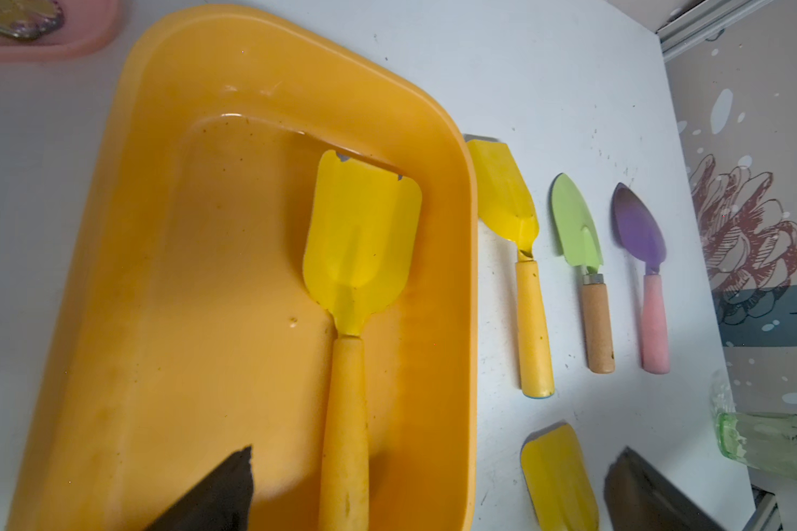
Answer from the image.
Prompt: Before grasping the yellow shovel @ (366, 200), what lateral and vertical alignment move is needed?
Response: Adjust 4.0 centimeters left and 1.9 centimeters up.

Prompt: gripper pushed 9.1 centimeters where it points... still short of the yellow shovel @ (366, 200)? Yes or no?
Response: yes

Prompt: Along the gripper's forward direction, how far do the fingertips have left to the purple blade @ (636, 227)?
Response: About 32.6 centimeters along the axis.

